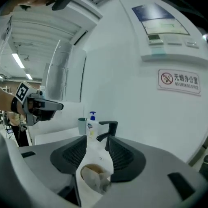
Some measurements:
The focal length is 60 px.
Depth check: which is nearer the camera, pixel (136, 136) or pixel (107, 78)?

Pixel (136, 136)

Work out how far pixel (61, 127) is from the camera's viewpoint.

44.5 cm

farther from camera: pixel (103, 77) than pixel (91, 63)? Answer yes or no.

No

How far away does pixel (141, 133) sit from the point where this was shot?

29.5 cm

How far does pixel (72, 83) lie from the point of view of this shot?

56.8 cm

Quick check: how far is pixel (72, 83) from pixel (103, 77)?

33.0 cm

Say how far pixel (91, 63) is from pixel (61, 127).

70.7 cm

